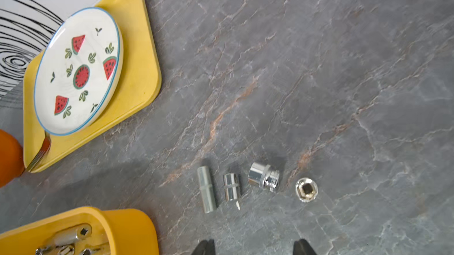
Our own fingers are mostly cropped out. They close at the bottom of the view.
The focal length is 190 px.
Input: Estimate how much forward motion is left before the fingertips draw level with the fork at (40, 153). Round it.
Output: Close to 23 cm.
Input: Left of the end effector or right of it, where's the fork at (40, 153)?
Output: That's left.
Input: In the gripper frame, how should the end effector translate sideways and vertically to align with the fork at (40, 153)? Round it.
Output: You'd move 37 cm left and 8 cm down.
